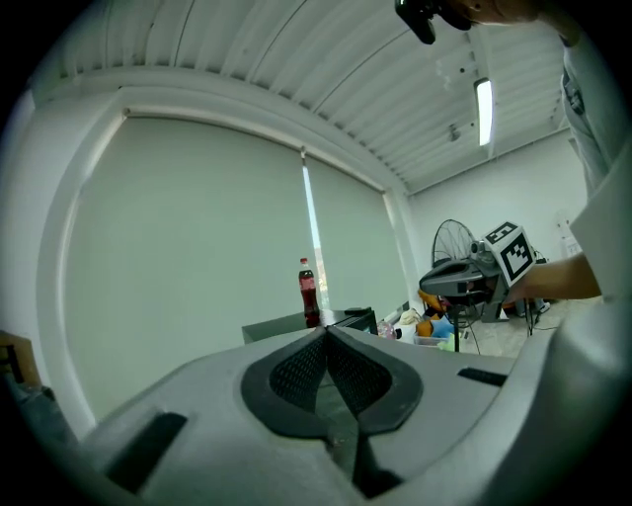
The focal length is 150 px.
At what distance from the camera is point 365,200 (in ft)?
6.681

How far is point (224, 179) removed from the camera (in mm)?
885

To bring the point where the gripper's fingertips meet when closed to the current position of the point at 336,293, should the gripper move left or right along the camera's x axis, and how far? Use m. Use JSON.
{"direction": "right", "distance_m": 0.125}

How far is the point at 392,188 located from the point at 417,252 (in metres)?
1.239

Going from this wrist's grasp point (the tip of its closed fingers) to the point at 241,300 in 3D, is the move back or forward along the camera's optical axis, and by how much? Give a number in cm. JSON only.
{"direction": "forward", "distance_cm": 69.6}

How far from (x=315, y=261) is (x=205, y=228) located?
2.684ft

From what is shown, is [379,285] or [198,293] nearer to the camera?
[198,293]

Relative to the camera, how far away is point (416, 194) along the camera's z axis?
2873mm

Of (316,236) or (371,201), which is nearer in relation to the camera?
(316,236)

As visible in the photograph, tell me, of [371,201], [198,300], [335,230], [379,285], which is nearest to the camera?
[198,300]

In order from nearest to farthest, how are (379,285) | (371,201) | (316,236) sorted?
(316,236), (379,285), (371,201)

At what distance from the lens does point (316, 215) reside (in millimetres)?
1346

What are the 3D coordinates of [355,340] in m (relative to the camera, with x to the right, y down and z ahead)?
(0.023, 0.058, 0.090)

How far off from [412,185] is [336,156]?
86.64 inches

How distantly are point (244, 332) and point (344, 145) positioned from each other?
208.7 centimetres

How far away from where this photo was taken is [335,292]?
126.1 centimetres

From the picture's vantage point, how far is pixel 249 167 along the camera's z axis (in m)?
1.027

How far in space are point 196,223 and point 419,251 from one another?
3.109m

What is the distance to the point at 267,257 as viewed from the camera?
3.195 ft

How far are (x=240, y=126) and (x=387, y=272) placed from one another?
232.1 centimetres

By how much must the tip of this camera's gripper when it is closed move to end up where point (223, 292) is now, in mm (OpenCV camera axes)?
(-563, 168, 643)

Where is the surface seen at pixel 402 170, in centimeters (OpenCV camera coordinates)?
(155.4, -158.3, 243.3)

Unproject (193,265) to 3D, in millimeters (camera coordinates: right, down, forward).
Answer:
(-704, 66, 676)

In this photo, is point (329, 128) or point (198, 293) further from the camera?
point (329, 128)

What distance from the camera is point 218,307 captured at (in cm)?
71.5

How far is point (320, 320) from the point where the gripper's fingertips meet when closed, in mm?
467

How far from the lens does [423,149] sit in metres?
1.868
